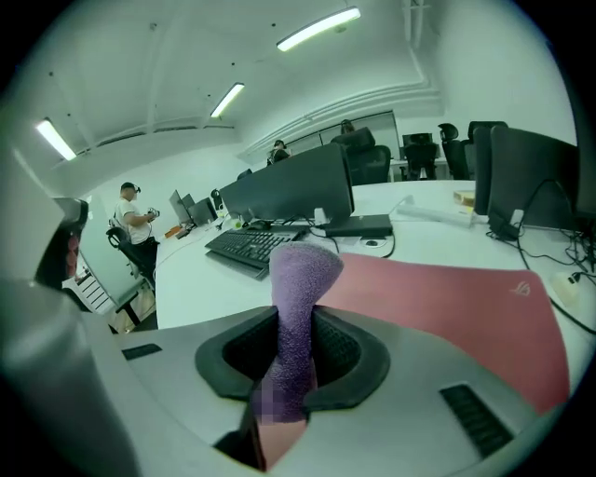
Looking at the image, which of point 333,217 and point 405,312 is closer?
point 405,312

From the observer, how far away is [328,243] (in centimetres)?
37.6

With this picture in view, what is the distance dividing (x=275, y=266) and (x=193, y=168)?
4.417 meters

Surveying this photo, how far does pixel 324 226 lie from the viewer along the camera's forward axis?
0.436 m

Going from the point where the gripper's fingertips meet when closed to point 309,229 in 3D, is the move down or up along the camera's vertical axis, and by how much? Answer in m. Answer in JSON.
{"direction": "up", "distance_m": 0.071}

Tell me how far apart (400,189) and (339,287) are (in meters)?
0.688

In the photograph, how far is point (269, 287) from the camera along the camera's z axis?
0.937 feet

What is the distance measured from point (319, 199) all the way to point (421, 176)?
2.361m

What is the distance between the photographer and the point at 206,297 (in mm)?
304

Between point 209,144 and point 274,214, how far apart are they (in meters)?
4.471

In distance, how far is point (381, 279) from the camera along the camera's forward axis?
215 millimetres

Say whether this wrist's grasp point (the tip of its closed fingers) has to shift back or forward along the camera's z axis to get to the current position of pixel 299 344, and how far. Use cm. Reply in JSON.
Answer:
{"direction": "back", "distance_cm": 2.7}

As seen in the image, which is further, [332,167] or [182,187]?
[182,187]

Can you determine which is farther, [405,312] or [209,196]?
[209,196]

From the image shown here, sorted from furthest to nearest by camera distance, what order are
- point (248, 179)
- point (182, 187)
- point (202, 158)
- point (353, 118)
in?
1. point (202, 158)
2. point (182, 187)
3. point (353, 118)
4. point (248, 179)

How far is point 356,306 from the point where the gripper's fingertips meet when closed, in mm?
139

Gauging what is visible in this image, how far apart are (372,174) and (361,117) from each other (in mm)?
2771

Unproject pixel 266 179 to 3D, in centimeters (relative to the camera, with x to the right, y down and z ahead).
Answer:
(-12.5, -23.0, 55.3)

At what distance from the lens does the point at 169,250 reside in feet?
3.034

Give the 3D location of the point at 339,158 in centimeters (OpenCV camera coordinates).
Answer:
(12.0, -21.6, 36.2)

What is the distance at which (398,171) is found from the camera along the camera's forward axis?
7.556ft

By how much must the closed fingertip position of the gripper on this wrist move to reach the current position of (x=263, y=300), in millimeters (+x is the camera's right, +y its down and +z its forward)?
(-59, 74, 149)

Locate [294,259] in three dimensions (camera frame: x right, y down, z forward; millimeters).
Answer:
(-2, 18, 104)

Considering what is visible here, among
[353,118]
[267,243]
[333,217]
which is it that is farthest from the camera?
[353,118]

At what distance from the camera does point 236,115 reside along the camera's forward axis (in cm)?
338.8

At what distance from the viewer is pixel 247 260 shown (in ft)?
1.111

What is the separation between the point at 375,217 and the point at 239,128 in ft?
17.615
